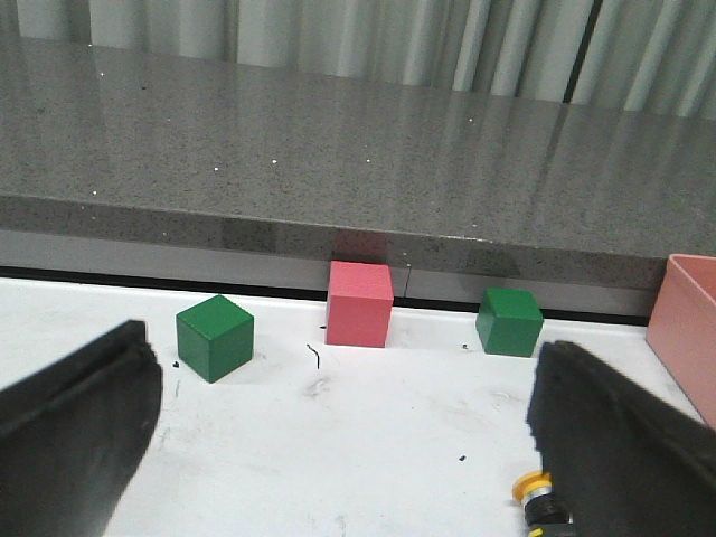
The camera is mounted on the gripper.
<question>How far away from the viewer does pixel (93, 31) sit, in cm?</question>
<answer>103.8 cm.</answer>
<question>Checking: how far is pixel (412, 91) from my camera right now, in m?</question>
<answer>1.058 m.</answer>
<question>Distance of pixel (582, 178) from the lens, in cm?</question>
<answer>76.3 cm.</answer>
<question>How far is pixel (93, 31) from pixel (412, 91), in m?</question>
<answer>0.610 m.</answer>
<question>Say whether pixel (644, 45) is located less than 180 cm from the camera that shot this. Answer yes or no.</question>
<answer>Yes.</answer>
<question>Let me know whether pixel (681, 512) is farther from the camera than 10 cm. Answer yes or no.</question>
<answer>No.</answer>
